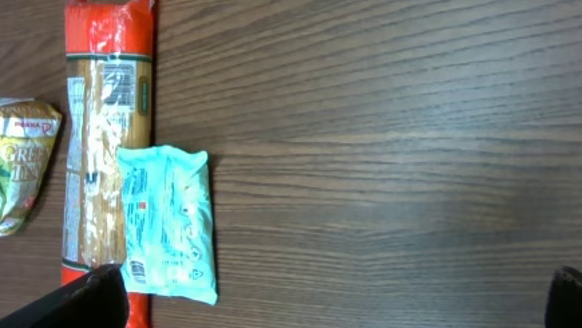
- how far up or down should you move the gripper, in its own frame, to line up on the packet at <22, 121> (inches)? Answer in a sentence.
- For the arm to point straight at the packet at <22, 121>, its up/down shift in the end effector's frame is 3.3in down.
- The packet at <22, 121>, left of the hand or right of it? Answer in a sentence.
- Horizontally, the packet at <22, 121> is offset from the gripper to the left.
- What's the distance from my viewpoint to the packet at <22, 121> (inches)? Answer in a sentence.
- Measured from the camera, the packet at <22, 121> is 15.4in away.
